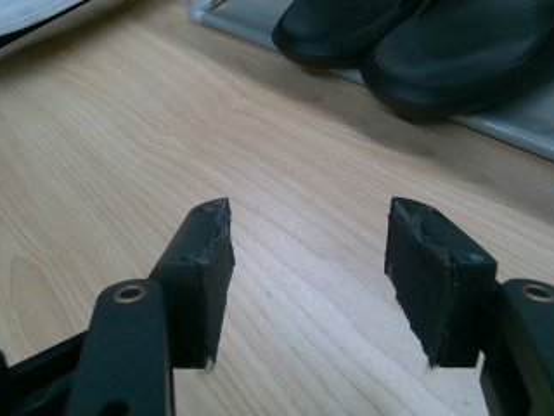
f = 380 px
Give me the range from the camera to the black shoes at (468, 44). Reply in plain English. Answer: 22.5 cm.
Quick one: depth of the point at (549, 122)? Reply in plain English. Answer: 21.7 cm.
Is the point at (450, 389) nearer the camera than the point at (470, 148) is? (Y/N) Answer: Y.
Judge whether the point at (501, 110) lies more than 15 cm away from the camera. (Y/N) Answer: Y.
What's the depth to the point at (96, 264)? Reply in plain English. Answer: Somewhere near 22.3 cm.
